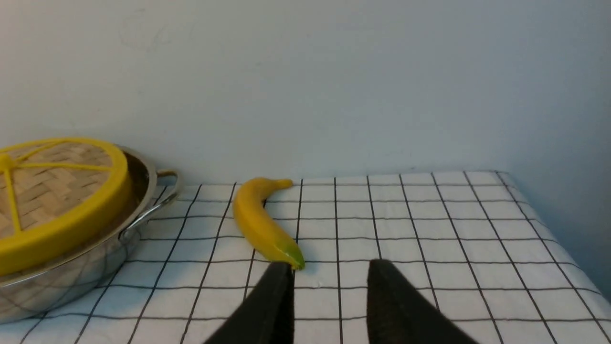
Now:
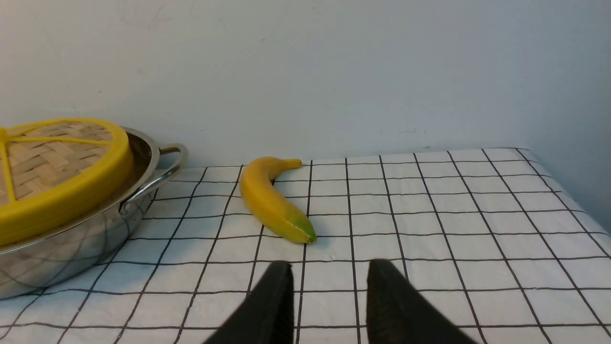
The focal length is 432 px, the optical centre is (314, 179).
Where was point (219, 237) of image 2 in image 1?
[213, 260]
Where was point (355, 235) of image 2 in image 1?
[341, 261]
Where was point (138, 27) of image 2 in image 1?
[136, 52]
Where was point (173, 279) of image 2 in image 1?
[169, 304]
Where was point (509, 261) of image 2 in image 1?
[483, 290]
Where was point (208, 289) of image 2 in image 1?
[202, 315]
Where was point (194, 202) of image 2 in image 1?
[188, 223]
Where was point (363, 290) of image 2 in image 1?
[348, 318]
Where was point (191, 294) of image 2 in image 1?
[186, 320]
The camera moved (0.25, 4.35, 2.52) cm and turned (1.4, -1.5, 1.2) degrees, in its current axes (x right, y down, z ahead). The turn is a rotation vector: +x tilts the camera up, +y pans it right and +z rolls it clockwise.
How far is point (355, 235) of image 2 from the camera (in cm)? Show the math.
Match in image 1: (341, 261)
Lens distortion: small
Corrected for the turn = (341, 261) rotated by (-1.4, 1.5, -1.2) degrees = (354, 271)
Disparity in y = 271 − 235 = 36 px
Pixels from centre = 271 − 179 = 92 px
Depth = (focal length × move down − pixels from centre × move ahead) / disparity = (432 × 4.35 − 92 × 2.52) / 36 = (1879.2 − 231.84) / 36 = 1647.36 / 36 = 45.8 cm
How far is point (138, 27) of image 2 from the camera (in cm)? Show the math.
Match in image 1: (136, 52)
Lens distortion: small
Corrected for the turn = (136, 52) rotated by (-1.4, 1.5, -1.2) degrees = (148, 68)
Disparity in y = 68 − 27 = 41 px
Pixels from centre = 68 − 179 = -111 px
Depth = (focal length × move down − pixels from centre × move ahead) / disparity = (432 × 4.35 − (-111) × 2.52) / 41 = (1879.2 − (-279.72)) / 41 = 2158.92 / 41 = 52.7 cm
